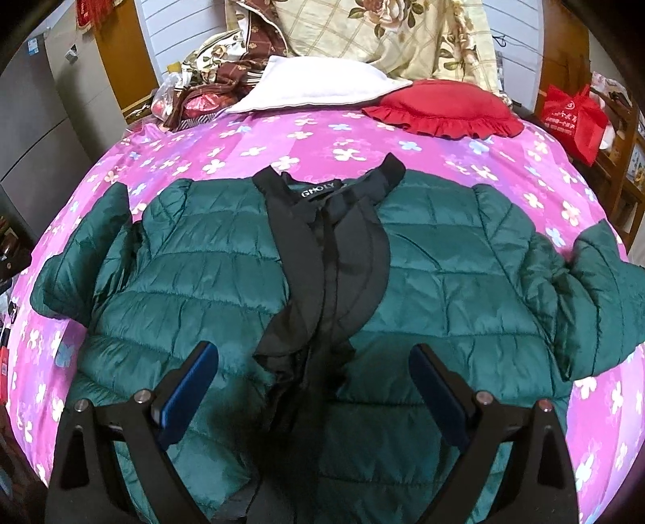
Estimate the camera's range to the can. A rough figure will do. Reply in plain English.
I can't tell, because I don't see any can.
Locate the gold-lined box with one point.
I don't see the gold-lined box anywhere in the frame.
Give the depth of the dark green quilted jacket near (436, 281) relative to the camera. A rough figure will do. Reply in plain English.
Roughly 17 cm.
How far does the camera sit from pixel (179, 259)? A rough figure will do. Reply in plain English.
I'd say 21 cm.
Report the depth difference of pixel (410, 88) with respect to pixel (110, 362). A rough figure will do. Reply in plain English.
Close to 22 cm.
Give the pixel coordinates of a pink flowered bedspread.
(362, 138)
